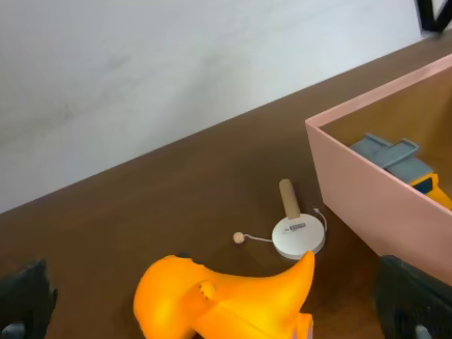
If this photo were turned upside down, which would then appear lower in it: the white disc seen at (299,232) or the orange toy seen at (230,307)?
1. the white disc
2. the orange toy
1
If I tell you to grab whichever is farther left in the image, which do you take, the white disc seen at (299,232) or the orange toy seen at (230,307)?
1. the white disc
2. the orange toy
2
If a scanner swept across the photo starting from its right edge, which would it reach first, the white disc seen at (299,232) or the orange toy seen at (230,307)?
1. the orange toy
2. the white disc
2
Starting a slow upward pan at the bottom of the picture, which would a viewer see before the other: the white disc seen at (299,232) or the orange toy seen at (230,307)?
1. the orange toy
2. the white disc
1
